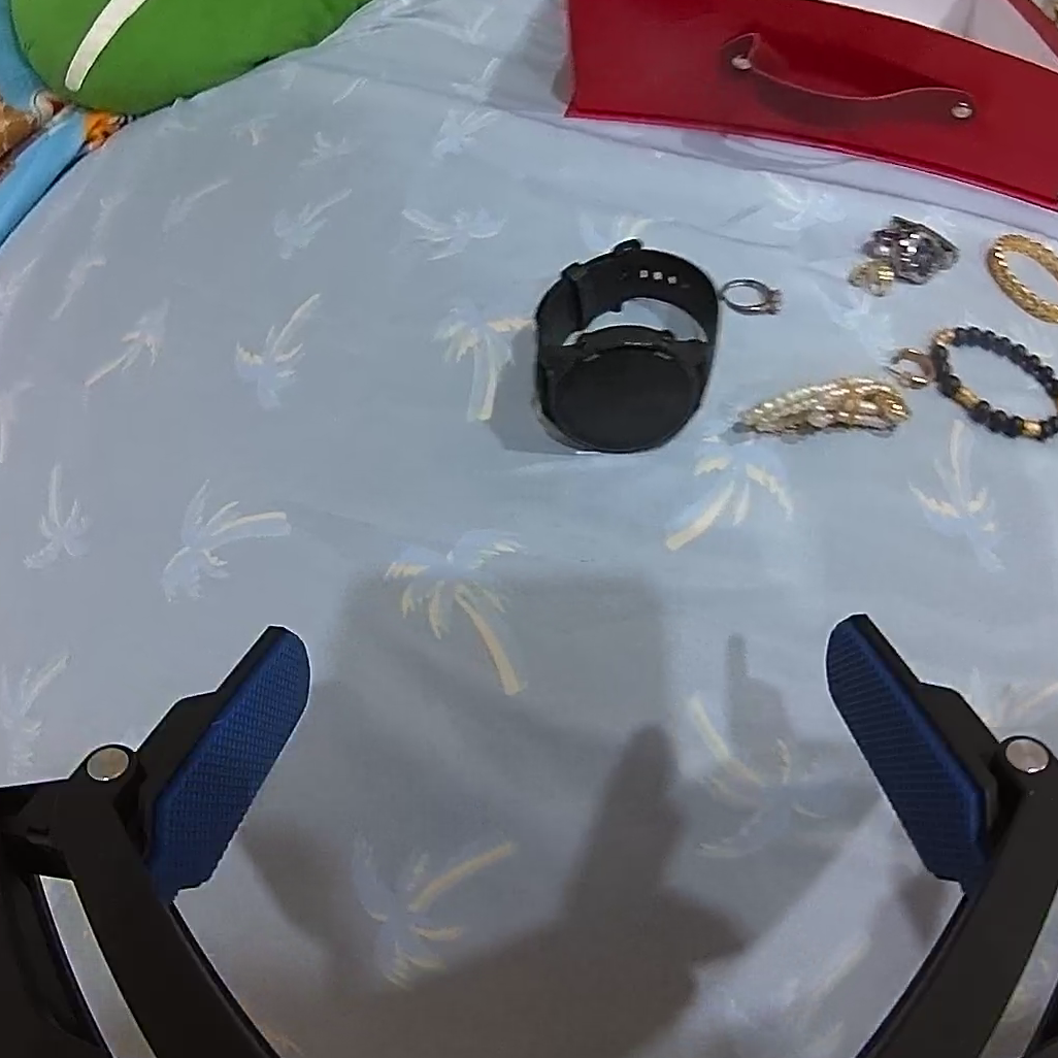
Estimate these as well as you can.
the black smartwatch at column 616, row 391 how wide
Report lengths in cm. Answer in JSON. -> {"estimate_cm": 5.4}
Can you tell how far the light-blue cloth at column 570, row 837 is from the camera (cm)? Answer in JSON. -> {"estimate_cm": 14.1}
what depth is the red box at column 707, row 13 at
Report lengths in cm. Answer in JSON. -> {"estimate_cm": 26.9}
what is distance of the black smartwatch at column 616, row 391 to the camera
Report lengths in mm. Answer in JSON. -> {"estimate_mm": 188}
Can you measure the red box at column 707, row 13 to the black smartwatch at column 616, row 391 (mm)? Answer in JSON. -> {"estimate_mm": 229}
